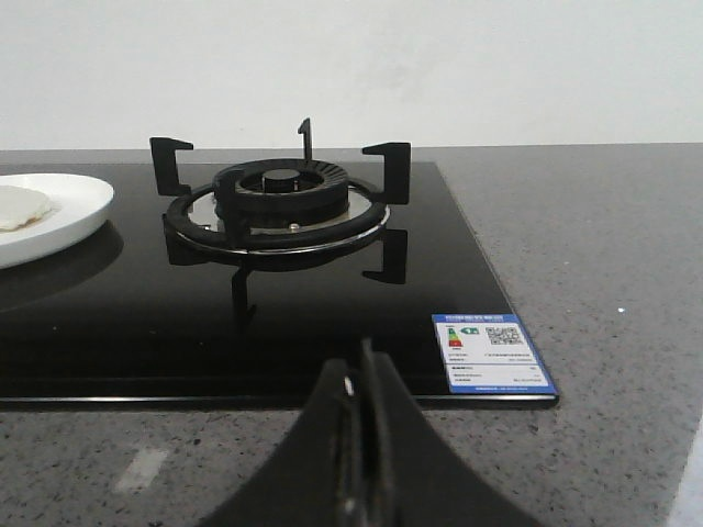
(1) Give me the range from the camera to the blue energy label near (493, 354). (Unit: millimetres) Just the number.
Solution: 266
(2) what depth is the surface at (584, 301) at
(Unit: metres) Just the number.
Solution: 0.328
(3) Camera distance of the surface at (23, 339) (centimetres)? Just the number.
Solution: 28.4
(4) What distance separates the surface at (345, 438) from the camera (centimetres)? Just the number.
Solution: 8.7
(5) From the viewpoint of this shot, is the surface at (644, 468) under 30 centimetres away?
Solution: Yes.
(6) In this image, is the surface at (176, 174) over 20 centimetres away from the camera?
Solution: Yes.
